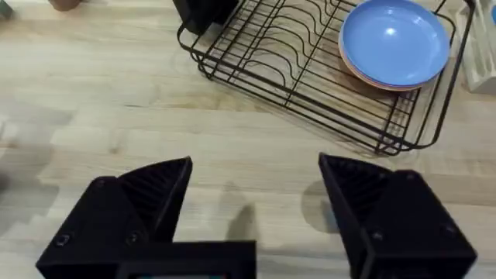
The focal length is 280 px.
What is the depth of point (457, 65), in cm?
41.8
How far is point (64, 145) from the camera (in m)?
0.472
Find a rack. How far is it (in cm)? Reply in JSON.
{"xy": [310, 70], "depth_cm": 51.4}
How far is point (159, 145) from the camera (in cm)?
46.9
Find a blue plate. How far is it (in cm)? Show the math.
Pixel: (395, 39)
Edge pixels: (339, 45), (449, 45)
Size in the image = 449 - 339 = 110 px
Physical size ≈ 18.2 cm
Depth = focal length · physical size / size in the image = 280 · 18.2 / 110 = 46.3 cm
